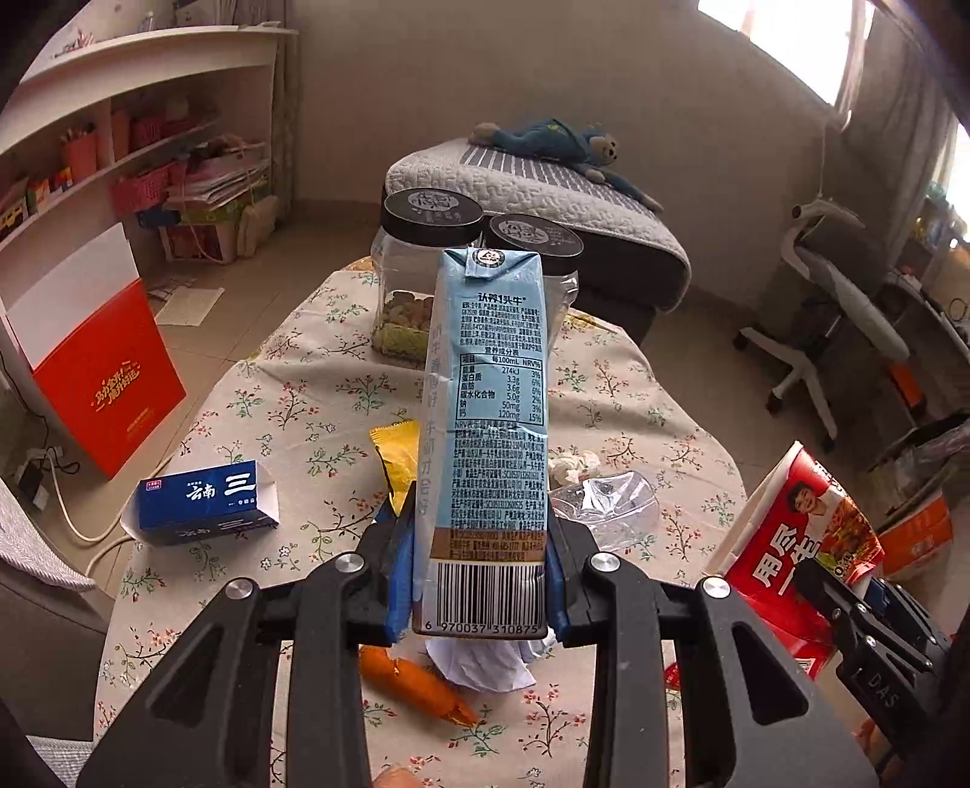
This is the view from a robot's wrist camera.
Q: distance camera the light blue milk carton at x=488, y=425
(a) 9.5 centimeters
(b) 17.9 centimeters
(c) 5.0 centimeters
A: a
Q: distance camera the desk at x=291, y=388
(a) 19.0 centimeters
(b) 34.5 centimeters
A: b
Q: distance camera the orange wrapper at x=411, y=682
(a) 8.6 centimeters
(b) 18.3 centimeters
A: b
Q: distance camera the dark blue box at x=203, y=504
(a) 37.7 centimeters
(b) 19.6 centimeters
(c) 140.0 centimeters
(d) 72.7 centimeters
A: b
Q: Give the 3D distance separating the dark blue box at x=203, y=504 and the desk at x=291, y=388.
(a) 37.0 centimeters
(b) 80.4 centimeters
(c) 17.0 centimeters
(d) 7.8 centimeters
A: c
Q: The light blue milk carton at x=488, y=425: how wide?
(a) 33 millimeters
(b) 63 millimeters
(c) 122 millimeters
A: a
